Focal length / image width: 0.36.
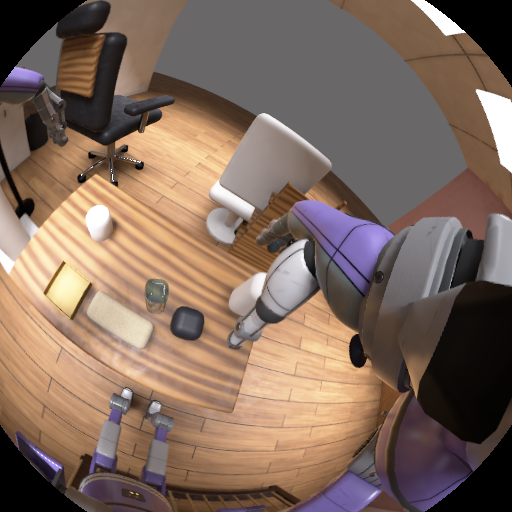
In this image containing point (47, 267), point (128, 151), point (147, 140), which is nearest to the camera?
point (47, 267)

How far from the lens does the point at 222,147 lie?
244.5cm

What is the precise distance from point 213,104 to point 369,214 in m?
5.48

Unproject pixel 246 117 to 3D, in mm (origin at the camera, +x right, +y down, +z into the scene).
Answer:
(-235, -3427, 3680)

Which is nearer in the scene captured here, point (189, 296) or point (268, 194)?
point (189, 296)

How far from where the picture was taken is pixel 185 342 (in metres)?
0.48

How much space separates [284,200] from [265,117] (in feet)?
1.47

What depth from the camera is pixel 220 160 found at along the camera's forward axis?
7.407 ft

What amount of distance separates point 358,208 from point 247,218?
4.57 m

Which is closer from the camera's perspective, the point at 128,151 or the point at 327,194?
the point at 128,151

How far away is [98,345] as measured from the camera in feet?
1.09

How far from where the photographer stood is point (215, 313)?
1.872 ft

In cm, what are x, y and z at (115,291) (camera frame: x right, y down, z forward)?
(-41.4, 10.5, 42.8)

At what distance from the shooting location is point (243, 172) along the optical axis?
38.51 inches

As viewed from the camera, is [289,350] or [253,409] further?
[289,350]

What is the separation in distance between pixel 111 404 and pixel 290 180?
1.39m

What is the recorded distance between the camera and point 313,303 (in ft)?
6.36

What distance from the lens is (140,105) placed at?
74.5 cm

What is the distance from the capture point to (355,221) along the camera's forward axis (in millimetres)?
73

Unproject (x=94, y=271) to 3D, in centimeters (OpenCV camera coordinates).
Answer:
(-49.1, 4.7, 41.0)

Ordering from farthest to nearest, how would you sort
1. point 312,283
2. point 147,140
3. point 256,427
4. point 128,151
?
point 147,140 → point 128,151 → point 256,427 → point 312,283

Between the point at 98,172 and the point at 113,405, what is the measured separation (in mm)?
1947

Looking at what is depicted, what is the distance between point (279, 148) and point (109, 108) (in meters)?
1.11
